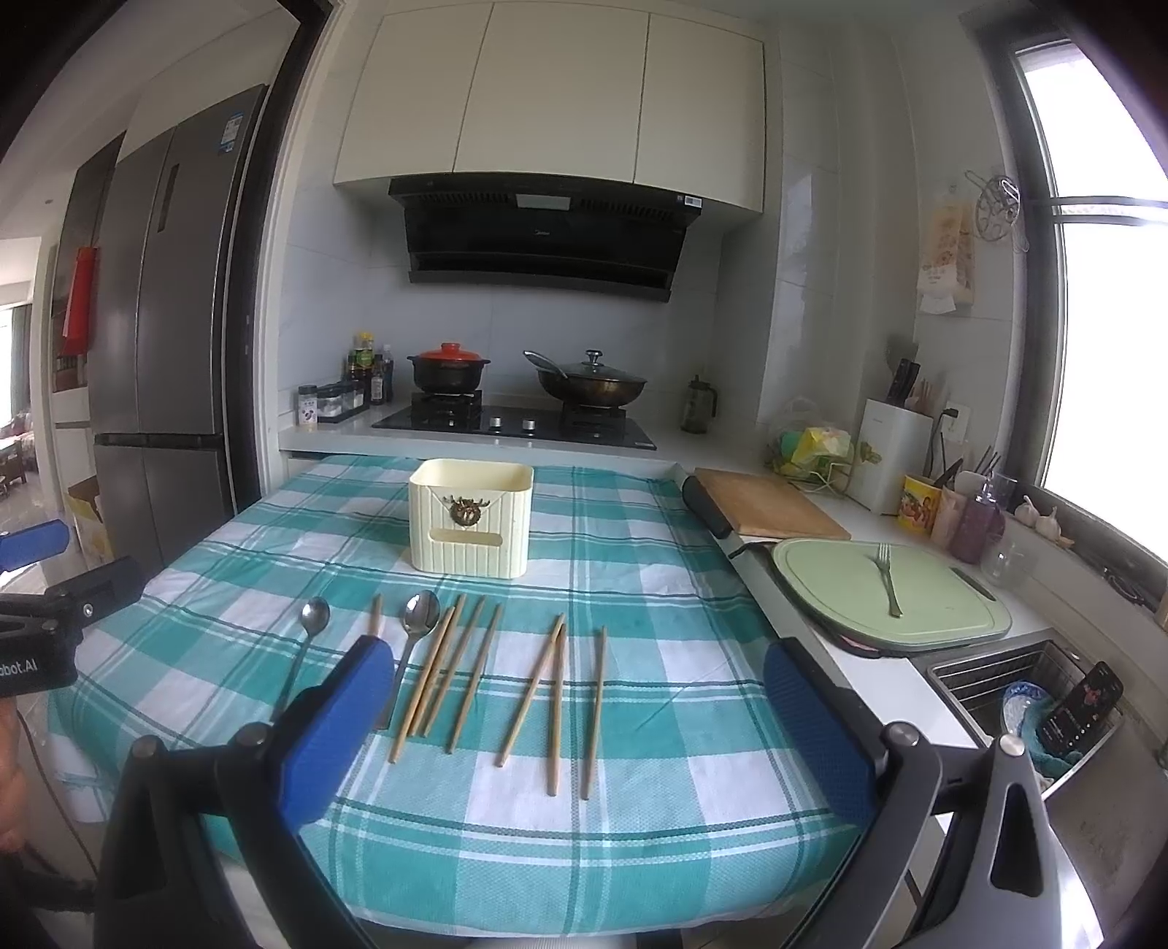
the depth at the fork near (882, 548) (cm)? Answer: The fork near (882, 548) sits about 58.6 cm away.
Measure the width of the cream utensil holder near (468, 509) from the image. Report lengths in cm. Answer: Around 15.7 cm across.
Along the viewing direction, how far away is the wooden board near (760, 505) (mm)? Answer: Roughly 741 mm from the viewpoint.
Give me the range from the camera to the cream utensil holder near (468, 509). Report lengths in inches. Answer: The depth is 21.6 in.
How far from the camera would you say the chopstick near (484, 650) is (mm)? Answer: Depth: 444 mm.
